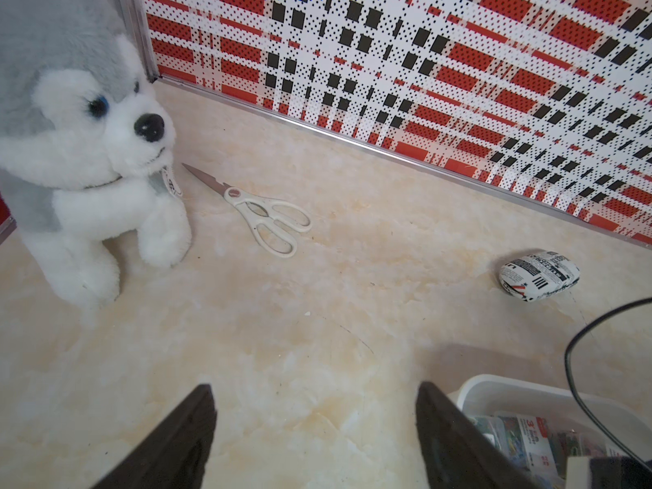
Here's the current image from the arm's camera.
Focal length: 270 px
Which one is closer up, the spot at pixel column 93, row 190 or the spot at pixel column 383, row 470?
=> The spot at pixel column 93, row 190, by the look of it.
Can you tell if the spot at pixel column 62, row 338 is closer to the camera than the spot at pixel column 602, row 144? Yes or no?
=> yes
is the spot at pixel column 332, row 362 nearer to camera compared to the spot at pixel column 150, row 104
Yes or no?
=> no
For the log: distance between the spot at pixel column 93, row 190 and the spot at pixel column 62, row 338?
=> Straight line: 0.141 m.
Could you work out the distance between the spot at pixel column 150, row 104 and the spot at pixel column 383, row 470?
=> About 0.350 m apart.
How far apart, point to point, are the spot at pixel column 332, row 362 and the spot at pixel column 602, row 144?
=> They're about 0.629 m apart.
How far is the spot at pixel column 205, row 264 from where the picture was taken?
=> Maybe 0.315 m.
